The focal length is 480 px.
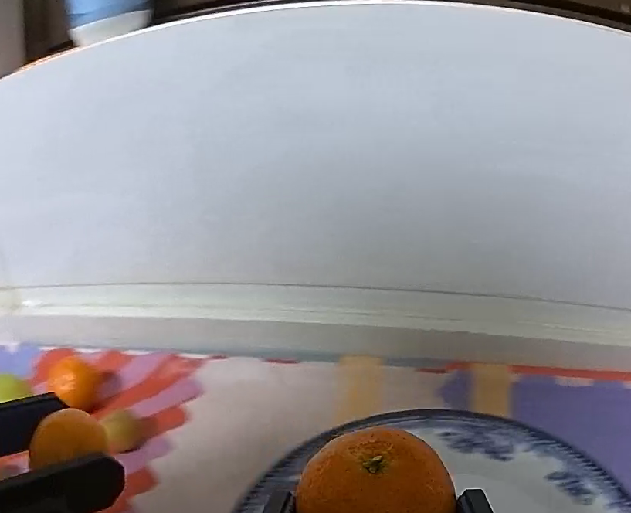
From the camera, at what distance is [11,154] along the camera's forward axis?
1.069 feet

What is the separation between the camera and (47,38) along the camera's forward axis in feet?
1.156

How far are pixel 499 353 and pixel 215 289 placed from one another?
0.202m

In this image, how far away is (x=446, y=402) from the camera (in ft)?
0.925

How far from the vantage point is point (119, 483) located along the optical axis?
0.117 metres

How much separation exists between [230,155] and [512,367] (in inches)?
9.03

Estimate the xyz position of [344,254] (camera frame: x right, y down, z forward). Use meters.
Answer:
(0.018, -0.001, 0.309)

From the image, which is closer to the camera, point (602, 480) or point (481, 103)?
point (602, 480)

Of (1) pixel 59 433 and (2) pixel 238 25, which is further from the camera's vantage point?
(2) pixel 238 25

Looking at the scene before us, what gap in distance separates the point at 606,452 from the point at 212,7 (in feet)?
1.342

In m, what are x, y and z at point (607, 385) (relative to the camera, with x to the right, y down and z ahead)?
(0.196, 0.079, 0.268)

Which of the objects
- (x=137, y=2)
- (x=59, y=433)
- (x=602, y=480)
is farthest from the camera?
(x=137, y=2)

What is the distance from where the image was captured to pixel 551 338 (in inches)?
11.06

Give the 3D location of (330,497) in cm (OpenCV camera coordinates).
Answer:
(0.2, 5.2, 9.5)

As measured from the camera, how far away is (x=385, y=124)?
0.269 metres

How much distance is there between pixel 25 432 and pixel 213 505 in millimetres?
131

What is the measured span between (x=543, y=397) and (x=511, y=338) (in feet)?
0.146

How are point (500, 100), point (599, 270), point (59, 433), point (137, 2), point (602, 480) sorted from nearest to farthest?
point (59, 433) → point (602, 480) → point (500, 100) → point (599, 270) → point (137, 2)

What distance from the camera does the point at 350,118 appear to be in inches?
10.71

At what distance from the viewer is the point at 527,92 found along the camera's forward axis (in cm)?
24.2

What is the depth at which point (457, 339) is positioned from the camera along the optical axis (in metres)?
0.296

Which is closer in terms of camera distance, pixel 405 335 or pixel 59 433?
pixel 59 433

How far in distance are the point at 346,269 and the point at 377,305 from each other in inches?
1.25
